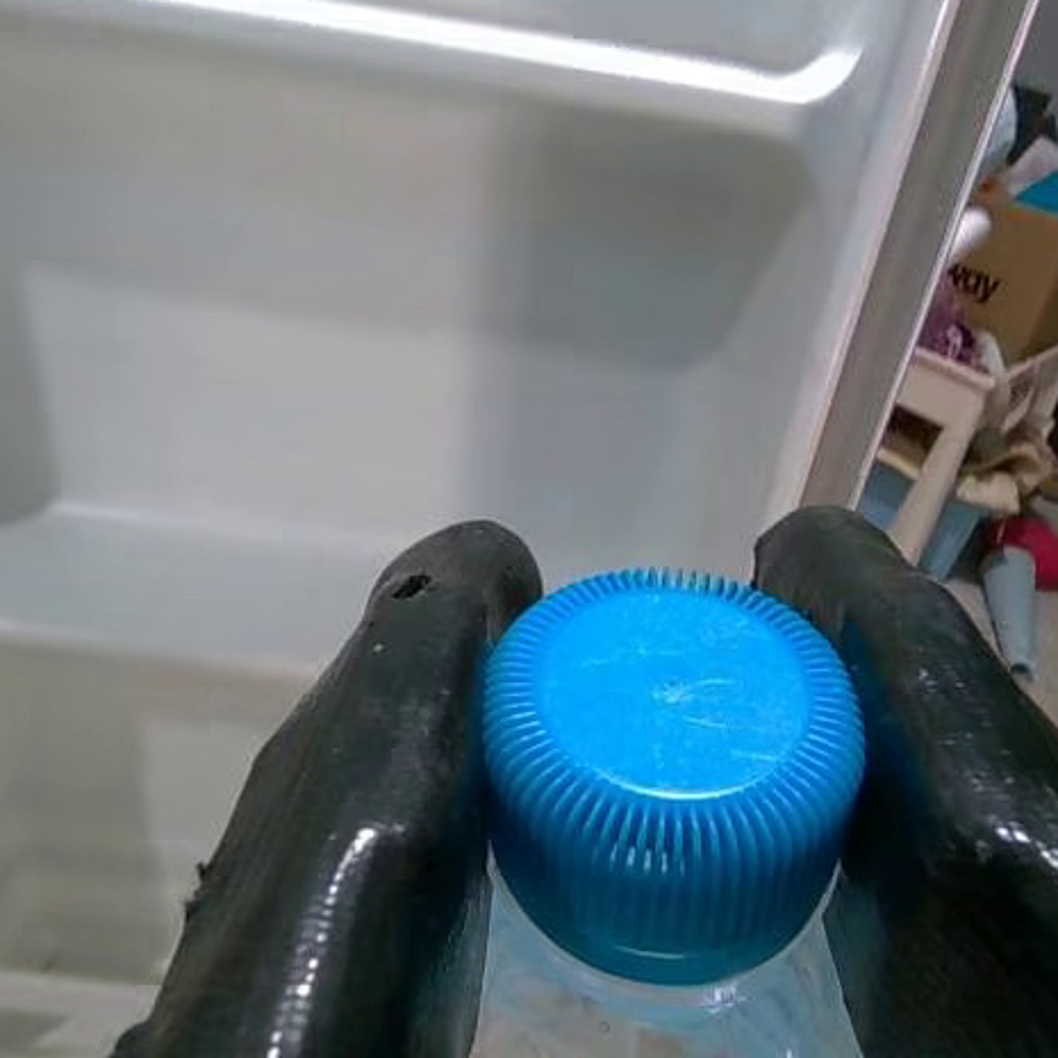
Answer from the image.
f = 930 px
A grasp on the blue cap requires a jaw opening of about 2.7 cm.
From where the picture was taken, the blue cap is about 6.9 cm away.
